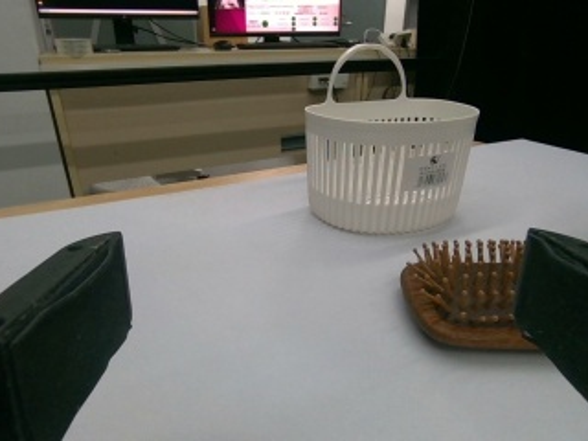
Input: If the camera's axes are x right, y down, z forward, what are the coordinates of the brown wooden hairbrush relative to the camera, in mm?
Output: (105, 36, 234)
